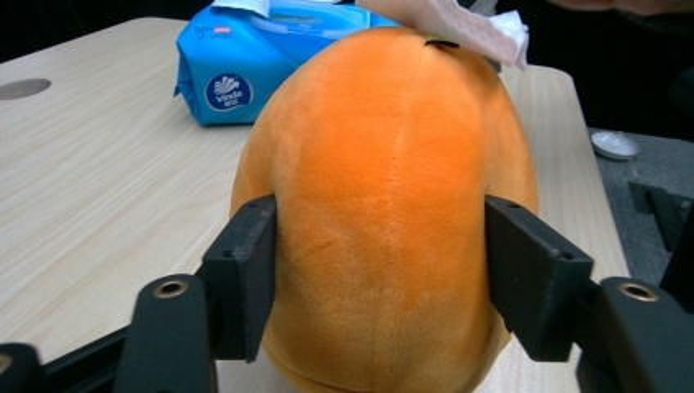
Operator: Checking: how far is the point at column 256, row 171 from my camera right now, in metres?
Robot: 0.095 metres
Operator: Taking depth into account, what's the distance between the point at column 493, row 311 and the point at column 256, row 171, in metres?
Robot: 0.071 metres
Operator: Give me the depth of the point at column 684, row 105. Answer in metres.
Robot: 0.277 metres
Operator: From the camera's point of view, is the point at column 328, row 262 more than 0.1 metres away?
Robot: No
Operator: Checking: how far is the point at column 352, row 107 from my camera right now, in metres?
Robot: 0.086 metres
Operator: What's the camera's distance to the point at column 482, row 123, in metres?
Robot: 0.091 metres
Operator: How do the point at column 493, row 311 and the point at column 59, row 228 compare, which is closer to the camera?
Robot: The point at column 493, row 311
